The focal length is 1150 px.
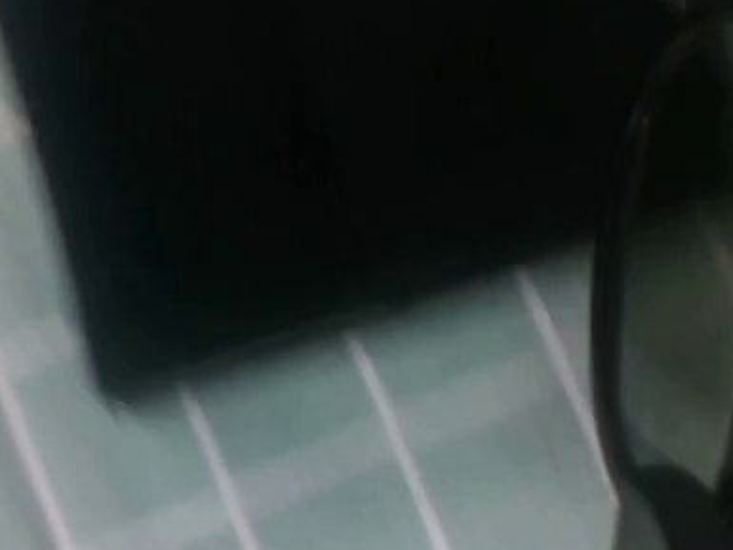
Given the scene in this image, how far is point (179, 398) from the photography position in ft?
0.857

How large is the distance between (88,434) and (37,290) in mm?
35

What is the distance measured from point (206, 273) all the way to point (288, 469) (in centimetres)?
5.4

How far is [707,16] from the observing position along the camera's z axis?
257 mm

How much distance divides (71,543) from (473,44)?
0.143 m

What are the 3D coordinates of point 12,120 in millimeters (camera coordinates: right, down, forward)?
(-81, -35, 264)

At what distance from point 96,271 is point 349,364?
2.44 inches

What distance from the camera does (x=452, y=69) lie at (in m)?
0.252

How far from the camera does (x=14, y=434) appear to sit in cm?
26.0

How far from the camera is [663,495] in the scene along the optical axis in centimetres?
11.0

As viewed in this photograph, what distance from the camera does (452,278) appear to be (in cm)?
25.3

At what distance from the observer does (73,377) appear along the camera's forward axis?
0.854ft

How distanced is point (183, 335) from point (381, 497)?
6.2 cm

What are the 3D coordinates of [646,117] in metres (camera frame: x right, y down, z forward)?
(0.059, -0.033, 0.256)

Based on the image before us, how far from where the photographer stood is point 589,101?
0.254 m

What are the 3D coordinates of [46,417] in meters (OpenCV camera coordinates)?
(-0.074, 0.033, 0.260)

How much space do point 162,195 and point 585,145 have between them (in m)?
0.090

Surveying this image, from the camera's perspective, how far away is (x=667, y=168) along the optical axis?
0.260m
